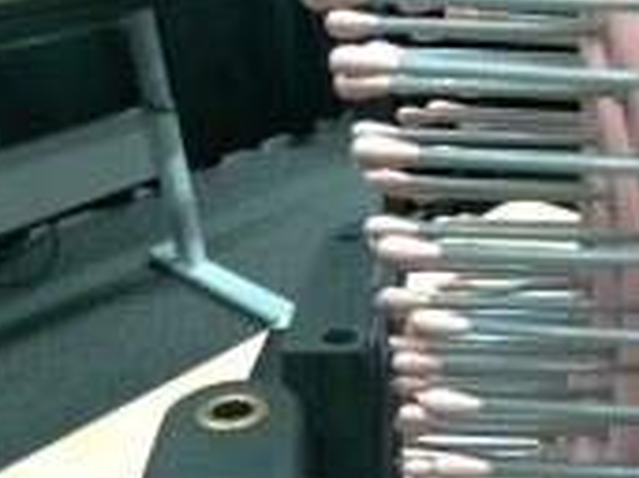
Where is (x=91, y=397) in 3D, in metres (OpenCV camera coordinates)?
(-0.412, 0.298, 1.575)

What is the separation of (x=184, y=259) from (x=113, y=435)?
148.4cm

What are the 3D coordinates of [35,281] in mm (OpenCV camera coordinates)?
(-638, 106, 2009)

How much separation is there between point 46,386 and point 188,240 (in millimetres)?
436

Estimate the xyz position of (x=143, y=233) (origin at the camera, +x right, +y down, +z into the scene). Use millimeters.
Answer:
(-430, -8, 2182)

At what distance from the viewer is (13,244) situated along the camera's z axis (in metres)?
2.10

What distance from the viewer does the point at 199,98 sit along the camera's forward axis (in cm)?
238.9

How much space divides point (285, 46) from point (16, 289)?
1.03 meters

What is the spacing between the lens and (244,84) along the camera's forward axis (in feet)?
8.06

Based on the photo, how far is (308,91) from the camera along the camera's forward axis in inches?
101.80

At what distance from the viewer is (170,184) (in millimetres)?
1818

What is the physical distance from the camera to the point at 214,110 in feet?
7.96

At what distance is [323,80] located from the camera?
8.538 feet

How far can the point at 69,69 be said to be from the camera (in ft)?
6.16

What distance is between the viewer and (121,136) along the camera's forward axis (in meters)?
1.80
